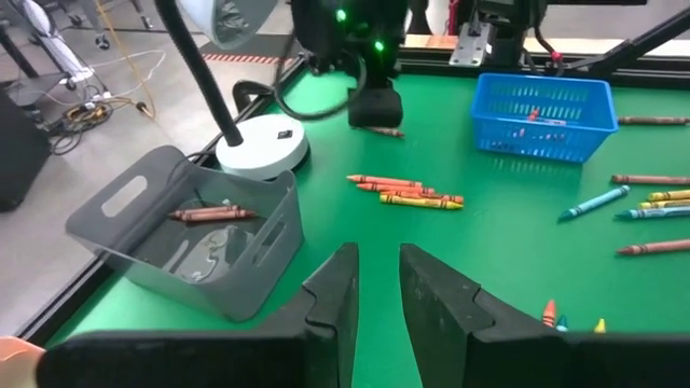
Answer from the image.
To make the orange crayon @ (x=358, y=178)'s bounding box enclose the blue crayon @ (x=619, y=192) as well, do you extend it on the left or right side?

right

Assuming the lens faces south, is the orange crayon @ (x=358, y=178) east or west of the blue crayon @ (x=619, y=192)?

east

